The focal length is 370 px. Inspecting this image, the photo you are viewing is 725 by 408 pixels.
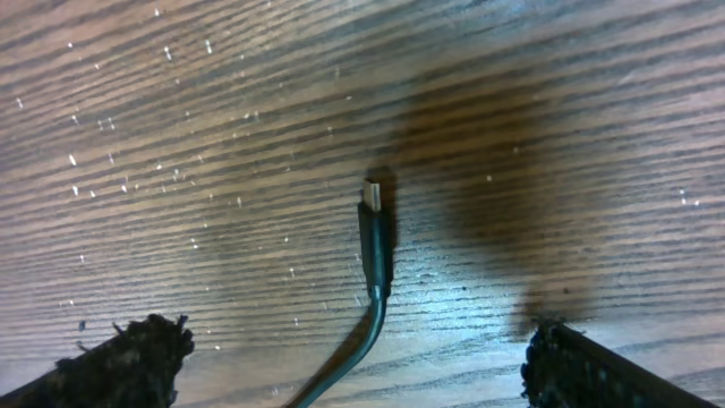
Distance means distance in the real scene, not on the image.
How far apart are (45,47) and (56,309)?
0.341ft

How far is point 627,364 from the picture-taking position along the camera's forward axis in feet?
0.223

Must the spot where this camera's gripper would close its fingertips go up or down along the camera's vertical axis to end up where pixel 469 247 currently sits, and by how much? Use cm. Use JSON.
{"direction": "up", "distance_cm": 2.2}

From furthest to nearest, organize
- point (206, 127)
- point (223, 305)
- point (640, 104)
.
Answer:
point (223, 305) → point (206, 127) → point (640, 104)

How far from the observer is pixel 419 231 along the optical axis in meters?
0.104

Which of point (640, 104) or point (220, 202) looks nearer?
point (640, 104)

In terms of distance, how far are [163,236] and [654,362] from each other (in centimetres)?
15.4

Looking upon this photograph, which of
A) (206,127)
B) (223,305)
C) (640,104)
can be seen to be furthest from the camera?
(223,305)

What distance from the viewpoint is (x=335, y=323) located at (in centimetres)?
12.1

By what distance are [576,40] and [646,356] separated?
88mm

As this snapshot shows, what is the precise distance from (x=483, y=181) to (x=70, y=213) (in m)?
0.140

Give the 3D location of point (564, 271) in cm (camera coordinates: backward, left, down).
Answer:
(-9.8, -5.5, 1.9)

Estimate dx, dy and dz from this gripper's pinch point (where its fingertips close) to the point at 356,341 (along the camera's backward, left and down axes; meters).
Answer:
(-0.027, 0.001, 0.011)

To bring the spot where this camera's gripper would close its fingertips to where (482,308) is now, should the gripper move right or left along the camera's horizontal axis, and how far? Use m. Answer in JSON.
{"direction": "right", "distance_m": 0.036}

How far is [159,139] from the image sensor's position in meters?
0.112

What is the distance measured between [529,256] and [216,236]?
9.5 centimetres

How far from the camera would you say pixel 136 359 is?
0.075 m

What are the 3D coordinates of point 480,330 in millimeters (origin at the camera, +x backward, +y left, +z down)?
(-110, -37, 38)

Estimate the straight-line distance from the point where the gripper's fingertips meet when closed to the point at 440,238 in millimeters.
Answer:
35

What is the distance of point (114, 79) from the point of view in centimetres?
10.8

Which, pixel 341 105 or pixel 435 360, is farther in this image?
pixel 435 360

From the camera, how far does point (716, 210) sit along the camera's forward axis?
3.37 inches

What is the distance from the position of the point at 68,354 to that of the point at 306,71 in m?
0.163

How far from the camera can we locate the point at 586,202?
9.1 centimetres

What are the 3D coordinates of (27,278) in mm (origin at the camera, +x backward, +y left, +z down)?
(-147, 134, 31)

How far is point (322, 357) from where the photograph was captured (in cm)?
12.7

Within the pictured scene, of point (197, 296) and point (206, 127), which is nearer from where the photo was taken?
point (206, 127)
